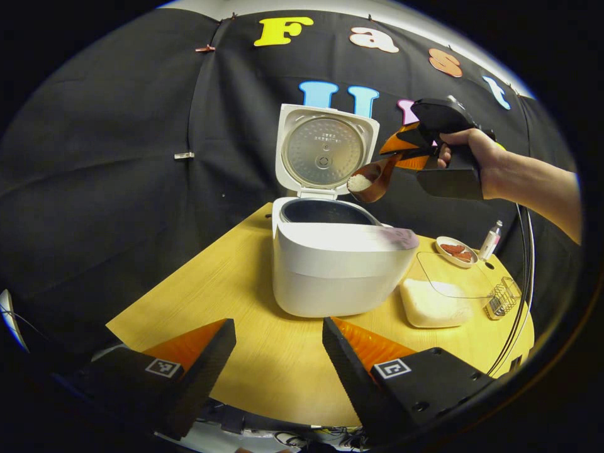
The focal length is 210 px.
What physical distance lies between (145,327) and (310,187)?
1.652 feet

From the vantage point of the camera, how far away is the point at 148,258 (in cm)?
68.7

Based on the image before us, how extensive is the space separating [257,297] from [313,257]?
187 mm

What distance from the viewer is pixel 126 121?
41.4 cm

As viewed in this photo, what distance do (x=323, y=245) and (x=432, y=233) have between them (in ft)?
2.541

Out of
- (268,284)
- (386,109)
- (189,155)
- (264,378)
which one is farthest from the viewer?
(189,155)

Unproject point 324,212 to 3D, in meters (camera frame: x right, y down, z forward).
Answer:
(0.057, -0.039, 0.505)

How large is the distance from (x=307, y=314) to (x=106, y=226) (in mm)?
757

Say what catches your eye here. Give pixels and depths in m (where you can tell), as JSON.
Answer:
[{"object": "open rice cooker", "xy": [341, 265], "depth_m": 0.254}, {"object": "rice-laden wooden spoon", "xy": [366, 182]}]

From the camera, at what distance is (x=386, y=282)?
289 mm

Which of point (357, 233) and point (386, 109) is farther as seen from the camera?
point (386, 109)

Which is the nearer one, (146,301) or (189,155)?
(146,301)

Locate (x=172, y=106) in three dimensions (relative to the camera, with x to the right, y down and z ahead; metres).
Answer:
(-0.520, -0.591, 0.572)

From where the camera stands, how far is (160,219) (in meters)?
0.718

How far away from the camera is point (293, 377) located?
20.7 cm

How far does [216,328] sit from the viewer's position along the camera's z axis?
0.116m

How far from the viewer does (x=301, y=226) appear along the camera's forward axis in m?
0.268

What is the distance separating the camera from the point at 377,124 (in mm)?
400
